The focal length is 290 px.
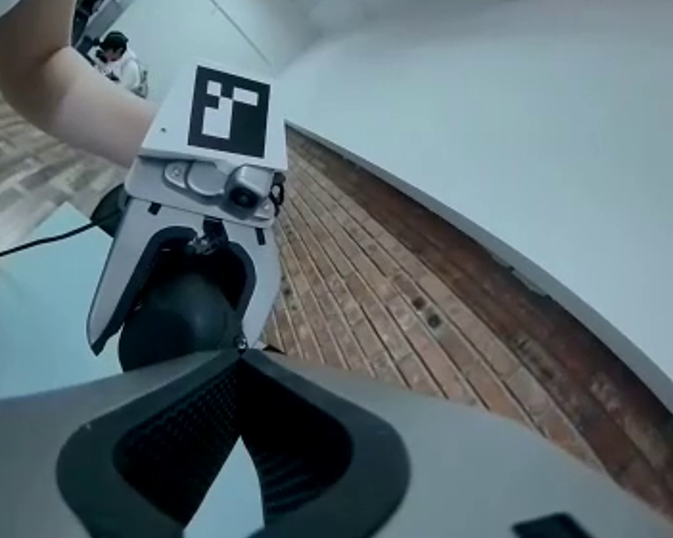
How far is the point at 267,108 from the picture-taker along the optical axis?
0.531 ft

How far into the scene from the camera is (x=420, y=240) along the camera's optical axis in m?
1.002

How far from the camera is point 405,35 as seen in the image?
1.776 metres

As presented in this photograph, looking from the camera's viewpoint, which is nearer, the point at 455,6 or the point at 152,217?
the point at 152,217

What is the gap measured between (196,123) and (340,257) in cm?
103.2

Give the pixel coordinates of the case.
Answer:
(185, 318)

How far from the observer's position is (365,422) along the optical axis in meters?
0.076

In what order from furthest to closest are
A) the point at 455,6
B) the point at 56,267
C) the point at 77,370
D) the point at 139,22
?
the point at 139,22 > the point at 455,6 > the point at 56,267 > the point at 77,370

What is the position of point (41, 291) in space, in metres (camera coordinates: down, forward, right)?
(0.063, 0.331, -0.481)

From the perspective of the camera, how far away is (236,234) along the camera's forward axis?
0.603ft

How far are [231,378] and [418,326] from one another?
0.785 meters

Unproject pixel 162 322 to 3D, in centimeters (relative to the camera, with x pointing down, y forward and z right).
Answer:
(3.1, 13.4, -8.8)

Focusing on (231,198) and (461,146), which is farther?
(461,146)

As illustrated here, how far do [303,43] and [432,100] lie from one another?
10.933 feet

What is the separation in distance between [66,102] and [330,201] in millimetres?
1283

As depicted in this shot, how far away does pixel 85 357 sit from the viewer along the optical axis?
346 millimetres

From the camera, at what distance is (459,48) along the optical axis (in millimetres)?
1294

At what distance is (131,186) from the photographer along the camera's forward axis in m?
0.140
